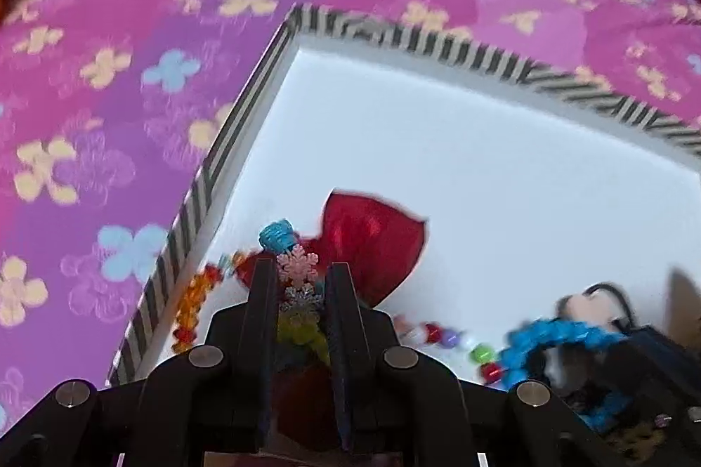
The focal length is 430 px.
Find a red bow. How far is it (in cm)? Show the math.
Pixel: (364, 232)
Endpoints: (321, 218), (410, 272)
Size in pixels = sqrt((410 - 321)^2 + (272 - 218)^2) = 104 px
Physical size ≈ 4.3 cm
Distance from the camera = focal length * physical size / size in pixels = 430 * 4.3 / 104 = 17.8 cm
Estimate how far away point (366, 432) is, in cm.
6.6
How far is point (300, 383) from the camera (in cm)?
14.8
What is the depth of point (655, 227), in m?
0.202
